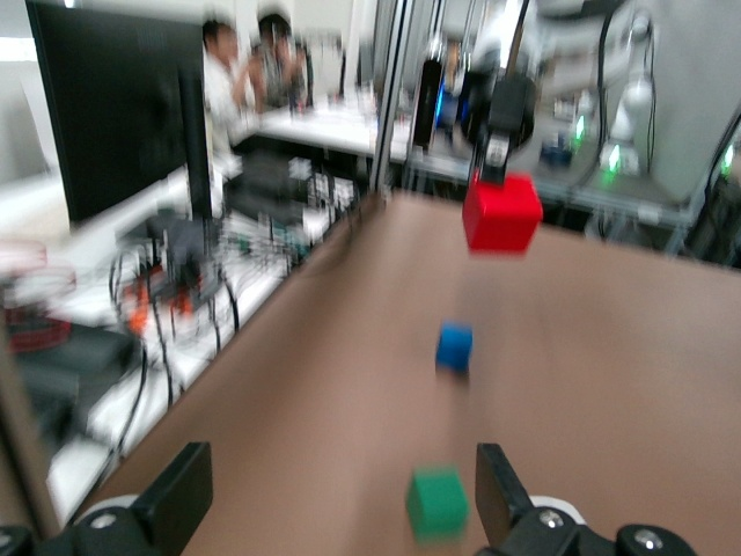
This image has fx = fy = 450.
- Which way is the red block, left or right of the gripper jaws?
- The red block? right.
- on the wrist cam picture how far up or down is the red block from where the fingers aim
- 10.2cm up in the tool frame.
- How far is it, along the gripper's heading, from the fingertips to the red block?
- Something like 24.6cm.
